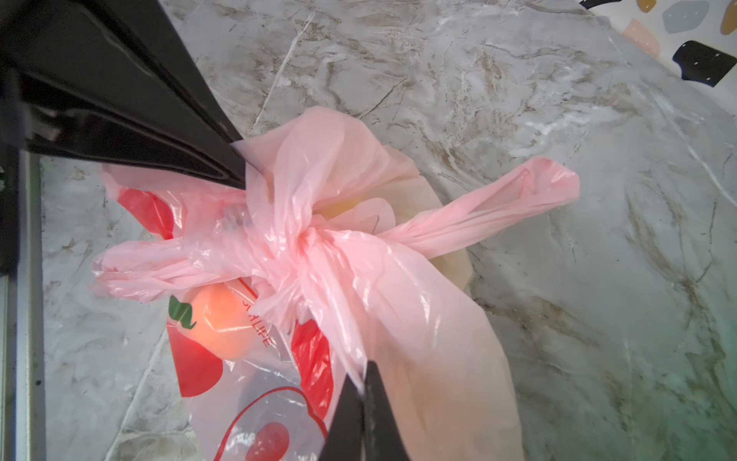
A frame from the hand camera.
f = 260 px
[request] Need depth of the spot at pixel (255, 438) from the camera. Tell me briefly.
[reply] The distance between the lens and the spot at pixel (255, 438) is 14.5 centimeters.
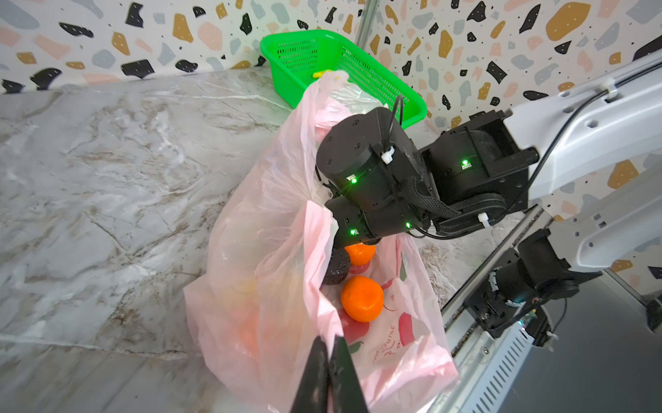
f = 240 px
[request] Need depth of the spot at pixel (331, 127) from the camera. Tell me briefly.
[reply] The distance between the lens and the spot at pixel (331, 127) is 23.1 centimeters.
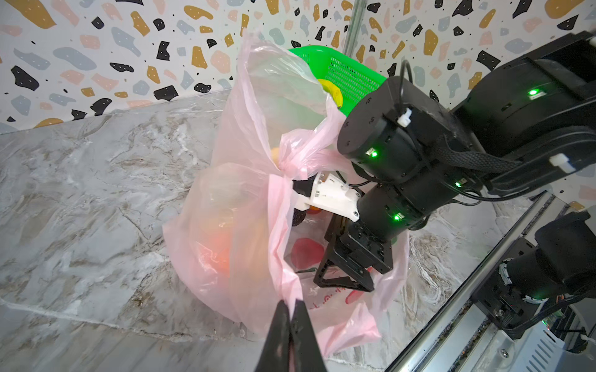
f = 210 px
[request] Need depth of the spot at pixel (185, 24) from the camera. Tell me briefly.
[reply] The distance between the lens and the spot at pixel (185, 24) is 51.1 centimeters.
